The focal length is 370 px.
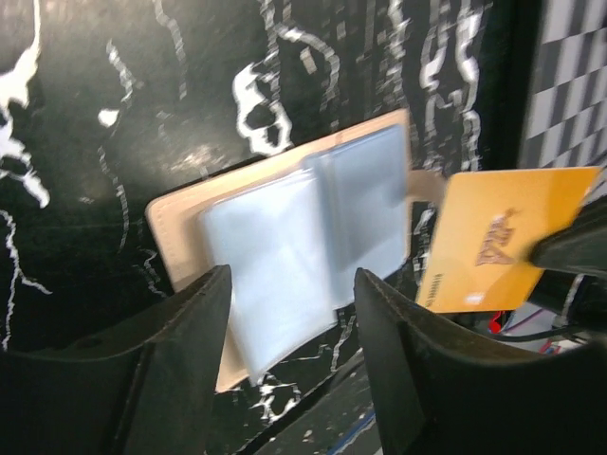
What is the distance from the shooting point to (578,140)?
38.1cm

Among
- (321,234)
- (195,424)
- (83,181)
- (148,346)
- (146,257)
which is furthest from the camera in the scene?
(321,234)

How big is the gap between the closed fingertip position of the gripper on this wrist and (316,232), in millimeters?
49

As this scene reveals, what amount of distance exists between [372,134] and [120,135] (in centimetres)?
12.8

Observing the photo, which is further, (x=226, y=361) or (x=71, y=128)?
(x=226, y=361)

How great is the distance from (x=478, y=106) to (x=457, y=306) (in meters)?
0.169

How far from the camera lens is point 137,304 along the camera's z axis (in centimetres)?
15.2

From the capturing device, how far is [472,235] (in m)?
0.153

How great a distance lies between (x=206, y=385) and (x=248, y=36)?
13.0cm

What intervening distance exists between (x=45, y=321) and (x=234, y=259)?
7.3 cm

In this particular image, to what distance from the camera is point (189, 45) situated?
0.135 metres

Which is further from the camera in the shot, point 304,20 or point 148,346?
point 304,20

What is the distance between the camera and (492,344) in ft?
0.242

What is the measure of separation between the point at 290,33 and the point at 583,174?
12.8 centimetres

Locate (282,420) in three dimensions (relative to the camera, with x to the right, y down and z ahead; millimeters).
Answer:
(-10, 125, 244)

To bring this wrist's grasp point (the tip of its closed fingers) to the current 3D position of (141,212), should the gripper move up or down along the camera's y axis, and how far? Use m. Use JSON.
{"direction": "up", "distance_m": 0.025}

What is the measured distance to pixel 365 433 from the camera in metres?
0.318

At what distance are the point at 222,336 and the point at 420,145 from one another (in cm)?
18.0

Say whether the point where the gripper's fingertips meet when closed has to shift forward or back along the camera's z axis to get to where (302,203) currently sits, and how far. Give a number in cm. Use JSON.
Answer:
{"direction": "forward", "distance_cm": 3.2}

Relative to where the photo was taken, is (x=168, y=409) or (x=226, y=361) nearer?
(x=168, y=409)

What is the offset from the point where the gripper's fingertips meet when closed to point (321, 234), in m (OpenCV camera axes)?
(0.015, -0.016, 0.047)

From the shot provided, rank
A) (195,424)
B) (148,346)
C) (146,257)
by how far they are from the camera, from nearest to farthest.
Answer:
(148,346) < (195,424) < (146,257)

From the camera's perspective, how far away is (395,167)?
0.217 m

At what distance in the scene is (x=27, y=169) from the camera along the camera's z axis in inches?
4.52

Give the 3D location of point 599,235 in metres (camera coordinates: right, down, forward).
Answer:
(0.119, 0.002, 0.144)

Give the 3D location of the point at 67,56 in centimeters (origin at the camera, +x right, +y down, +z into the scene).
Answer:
(-7.0, -5.4, 11.3)

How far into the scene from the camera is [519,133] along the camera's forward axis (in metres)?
0.292
